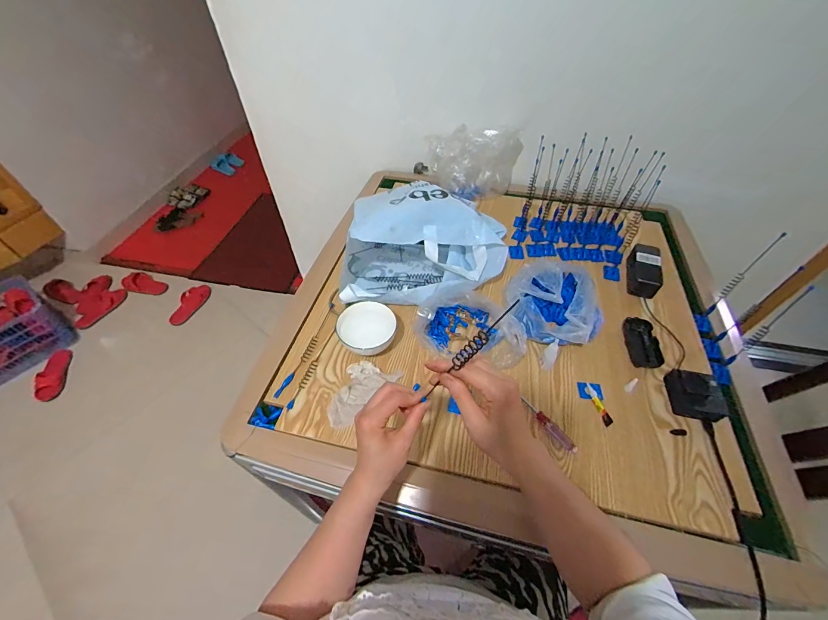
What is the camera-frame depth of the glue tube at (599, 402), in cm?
60.1
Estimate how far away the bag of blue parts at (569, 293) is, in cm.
69.9
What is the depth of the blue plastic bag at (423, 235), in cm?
77.3
